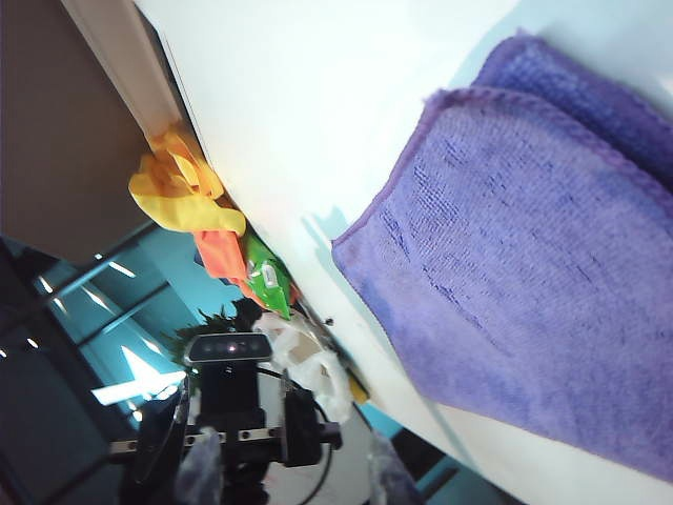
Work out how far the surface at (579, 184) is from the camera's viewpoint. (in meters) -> 0.130
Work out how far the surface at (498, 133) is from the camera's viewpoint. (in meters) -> 0.140
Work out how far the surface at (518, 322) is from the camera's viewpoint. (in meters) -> 0.211
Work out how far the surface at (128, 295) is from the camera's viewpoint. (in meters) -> 4.020
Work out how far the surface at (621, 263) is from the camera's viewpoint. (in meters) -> 0.139
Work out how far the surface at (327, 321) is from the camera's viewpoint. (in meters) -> 0.773
